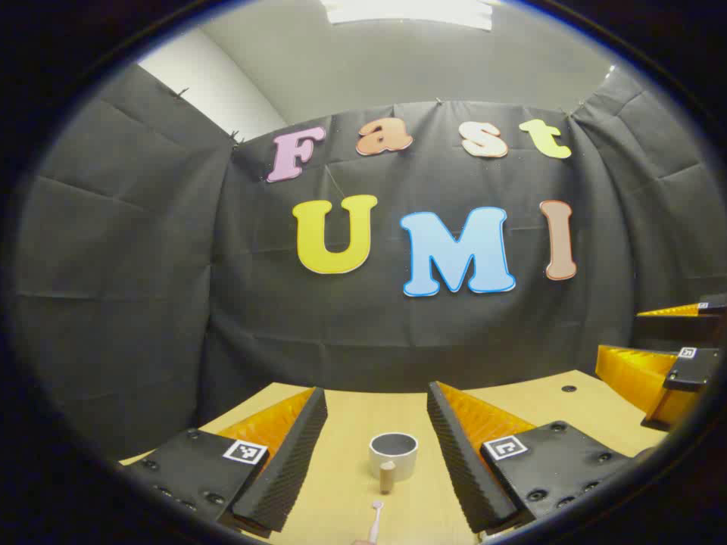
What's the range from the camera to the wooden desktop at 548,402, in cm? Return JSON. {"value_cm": 47.7}
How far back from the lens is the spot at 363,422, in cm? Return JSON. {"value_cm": 58.1}
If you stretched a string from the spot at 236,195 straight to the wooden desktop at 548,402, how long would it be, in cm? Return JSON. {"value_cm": 173.1}
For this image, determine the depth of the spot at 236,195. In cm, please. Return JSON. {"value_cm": 116.0}
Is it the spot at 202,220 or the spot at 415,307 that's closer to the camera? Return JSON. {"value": "spot at 415,307"}
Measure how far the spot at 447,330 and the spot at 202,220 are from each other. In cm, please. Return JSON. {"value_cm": 134.6}
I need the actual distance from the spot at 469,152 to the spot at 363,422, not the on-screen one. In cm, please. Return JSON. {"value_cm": 117.0}
